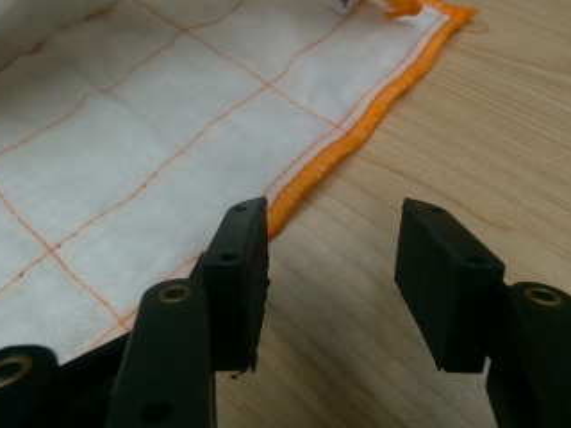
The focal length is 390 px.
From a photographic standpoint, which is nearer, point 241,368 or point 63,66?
point 241,368

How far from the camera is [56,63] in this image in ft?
0.537

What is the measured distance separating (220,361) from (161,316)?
1.8 cm

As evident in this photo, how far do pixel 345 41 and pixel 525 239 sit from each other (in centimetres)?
11.0

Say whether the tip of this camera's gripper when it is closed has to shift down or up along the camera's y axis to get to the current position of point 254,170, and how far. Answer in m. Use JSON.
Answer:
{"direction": "up", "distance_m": 0.022}

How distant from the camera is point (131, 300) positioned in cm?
11.1

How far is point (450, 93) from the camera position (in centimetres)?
15.5

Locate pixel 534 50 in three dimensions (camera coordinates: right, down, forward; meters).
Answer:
(0.110, -0.072, 0.167)

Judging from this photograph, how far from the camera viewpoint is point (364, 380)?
0.102m

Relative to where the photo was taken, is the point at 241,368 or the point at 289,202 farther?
the point at 289,202

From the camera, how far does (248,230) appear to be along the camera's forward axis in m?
0.084

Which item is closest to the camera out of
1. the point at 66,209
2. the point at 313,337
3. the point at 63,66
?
the point at 313,337

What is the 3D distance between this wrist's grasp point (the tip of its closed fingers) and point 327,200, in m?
0.021

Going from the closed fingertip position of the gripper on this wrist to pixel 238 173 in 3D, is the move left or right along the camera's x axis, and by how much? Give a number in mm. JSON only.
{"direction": "left", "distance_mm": 28}

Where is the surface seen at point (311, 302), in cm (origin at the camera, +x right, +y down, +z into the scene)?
(0.8, 2.6, 11.3)

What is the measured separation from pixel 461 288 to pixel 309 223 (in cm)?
6.4

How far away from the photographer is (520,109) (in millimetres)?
150

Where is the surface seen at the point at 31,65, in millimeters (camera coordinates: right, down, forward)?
(-106, -62, 163)

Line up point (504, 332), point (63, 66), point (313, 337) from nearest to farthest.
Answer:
1. point (504, 332)
2. point (313, 337)
3. point (63, 66)

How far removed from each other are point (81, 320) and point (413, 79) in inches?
5.75

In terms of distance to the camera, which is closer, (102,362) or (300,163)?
(102,362)

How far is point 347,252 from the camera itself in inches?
4.76

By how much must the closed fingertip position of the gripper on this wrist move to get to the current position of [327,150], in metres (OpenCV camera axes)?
(0.003, -0.029, 0.026)

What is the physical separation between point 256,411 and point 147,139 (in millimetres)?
99

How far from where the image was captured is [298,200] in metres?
0.129

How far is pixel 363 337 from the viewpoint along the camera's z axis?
0.354 feet

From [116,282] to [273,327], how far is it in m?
0.048
